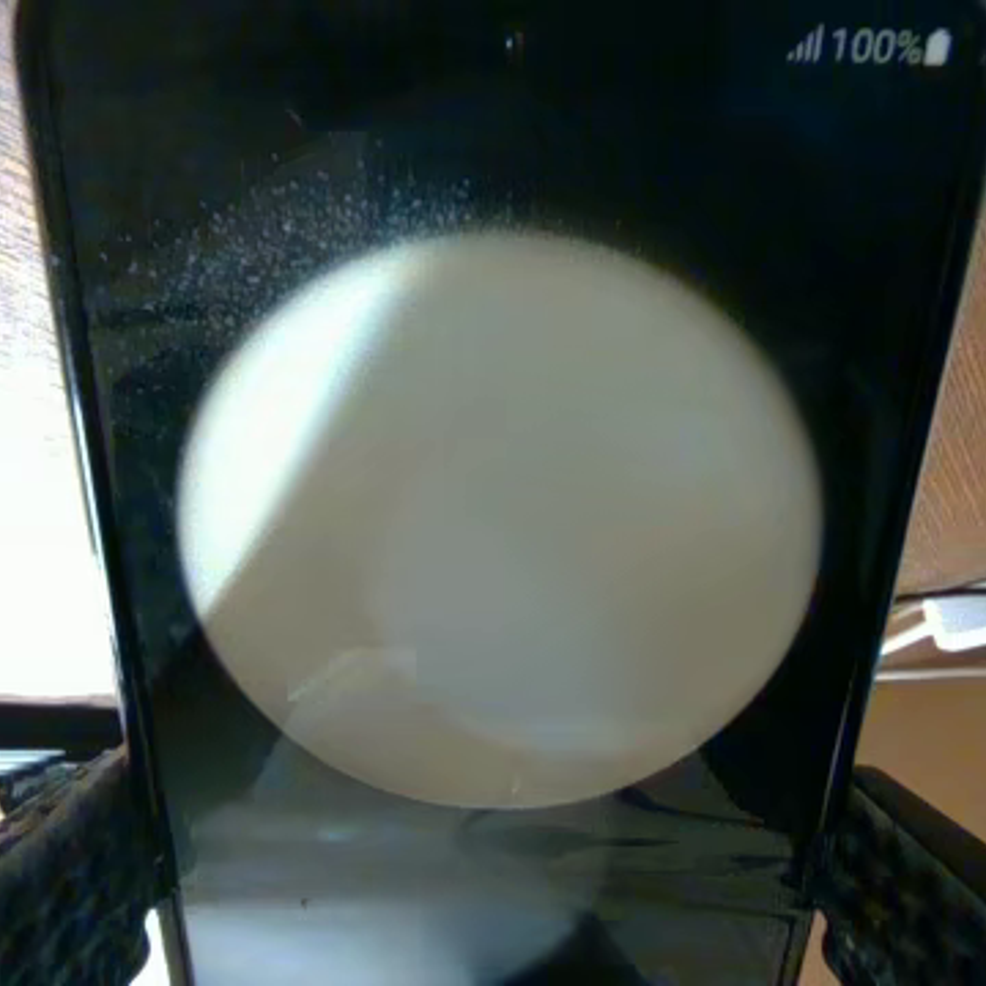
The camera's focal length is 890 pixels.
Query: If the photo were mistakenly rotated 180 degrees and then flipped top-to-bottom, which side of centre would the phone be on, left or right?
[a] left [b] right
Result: a
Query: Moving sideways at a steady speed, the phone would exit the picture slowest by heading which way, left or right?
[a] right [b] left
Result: b
